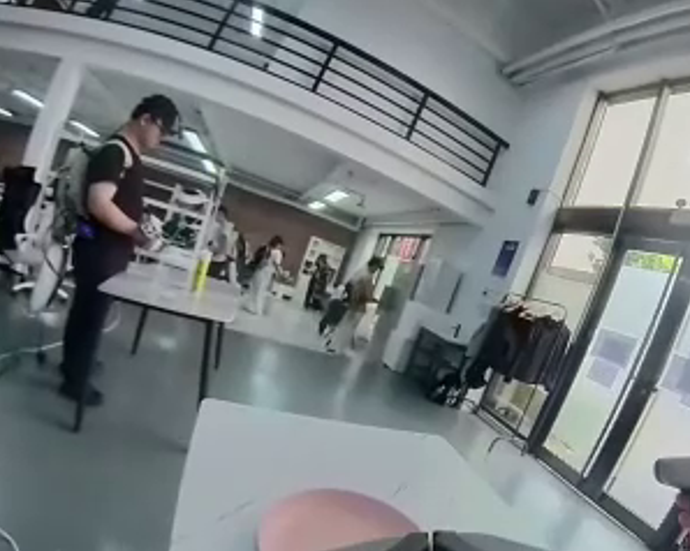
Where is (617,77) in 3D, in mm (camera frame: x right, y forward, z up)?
(3083, 3394, 2646)

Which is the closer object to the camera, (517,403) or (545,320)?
(545,320)

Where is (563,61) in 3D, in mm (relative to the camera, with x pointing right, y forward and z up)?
(2610, 3852, 2954)

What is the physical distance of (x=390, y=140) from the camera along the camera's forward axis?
425.4 cm

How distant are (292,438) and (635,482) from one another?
2.971 meters

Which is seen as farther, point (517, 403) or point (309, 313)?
point (309, 313)

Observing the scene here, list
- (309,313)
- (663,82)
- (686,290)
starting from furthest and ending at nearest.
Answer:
(309,313)
(663,82)
(686,290)

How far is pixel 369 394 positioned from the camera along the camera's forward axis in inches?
136.73

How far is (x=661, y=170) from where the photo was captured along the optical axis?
109.19 inches

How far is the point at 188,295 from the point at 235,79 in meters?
2.981

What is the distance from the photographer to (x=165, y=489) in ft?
4.400

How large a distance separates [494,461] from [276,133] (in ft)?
16.042

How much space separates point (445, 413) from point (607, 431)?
174.5cm

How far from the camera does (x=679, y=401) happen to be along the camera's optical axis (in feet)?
6.020

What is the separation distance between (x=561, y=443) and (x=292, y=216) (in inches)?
230.98

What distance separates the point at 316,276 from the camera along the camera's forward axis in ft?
20.261

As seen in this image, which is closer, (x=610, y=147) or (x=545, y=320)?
(x=545, y=320)

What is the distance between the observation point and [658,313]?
2.277 metres

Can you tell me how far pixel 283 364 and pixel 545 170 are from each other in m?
3.838

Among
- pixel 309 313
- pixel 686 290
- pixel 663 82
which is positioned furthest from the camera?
pixel 309 313

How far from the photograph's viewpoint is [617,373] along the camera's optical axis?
2448 millimetres

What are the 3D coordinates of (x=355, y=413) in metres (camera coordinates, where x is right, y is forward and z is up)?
(0.062, 2.869, -1.174)

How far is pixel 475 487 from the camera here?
0.721 metres
